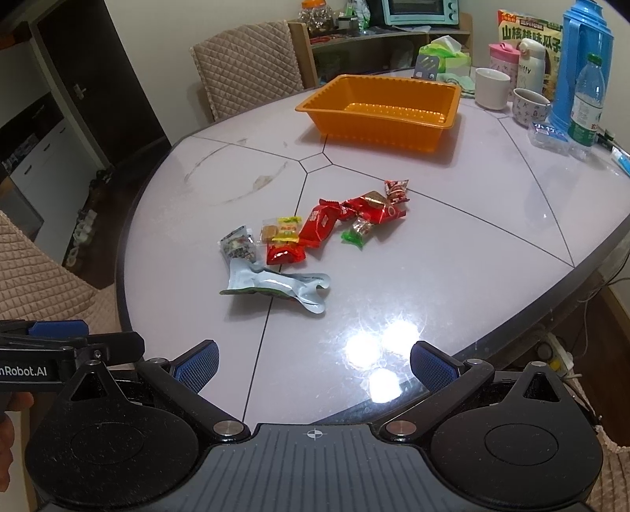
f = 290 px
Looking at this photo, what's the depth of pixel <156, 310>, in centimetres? 36.1 cm
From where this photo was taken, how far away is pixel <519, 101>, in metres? 0.425 m
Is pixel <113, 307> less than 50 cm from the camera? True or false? False
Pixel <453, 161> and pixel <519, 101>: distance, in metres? 0.261 m
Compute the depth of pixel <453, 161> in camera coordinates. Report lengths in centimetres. 42.2 cm
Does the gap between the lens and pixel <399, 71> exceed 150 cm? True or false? False
